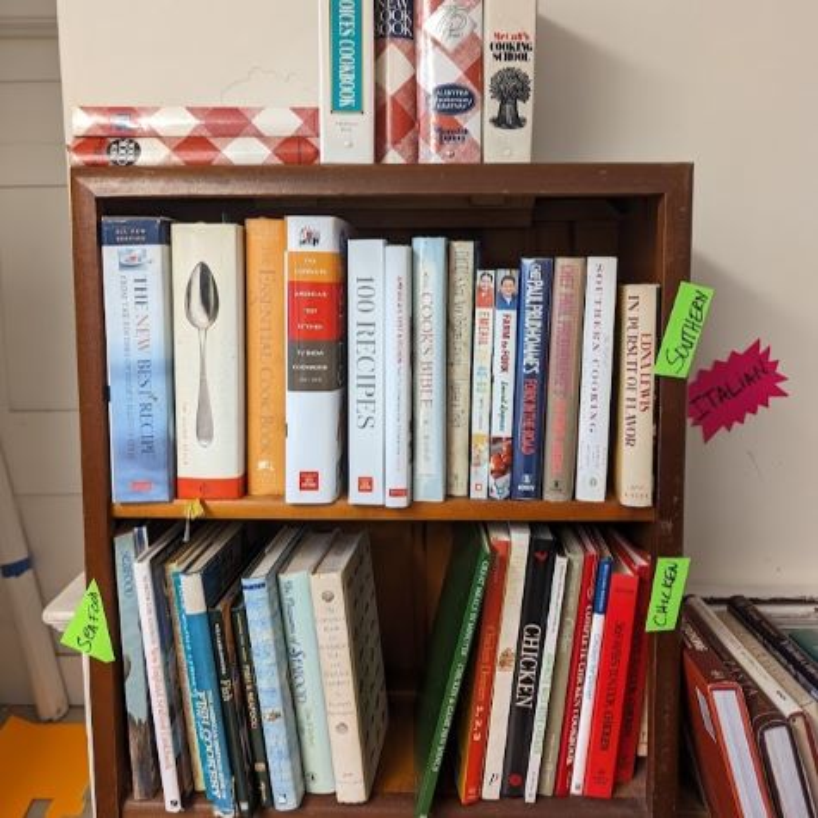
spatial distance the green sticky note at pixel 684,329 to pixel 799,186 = 0.356m
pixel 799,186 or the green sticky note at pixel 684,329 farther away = pixel 799,186
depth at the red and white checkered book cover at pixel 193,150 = 1.166m
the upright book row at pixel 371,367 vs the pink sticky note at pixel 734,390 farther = the pink sticky note
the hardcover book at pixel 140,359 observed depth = 1.117m
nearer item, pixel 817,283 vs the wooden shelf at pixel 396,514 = the wooden shelf at pixel 396,514
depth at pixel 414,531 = 1.383m
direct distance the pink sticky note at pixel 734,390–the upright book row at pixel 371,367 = 0.487m
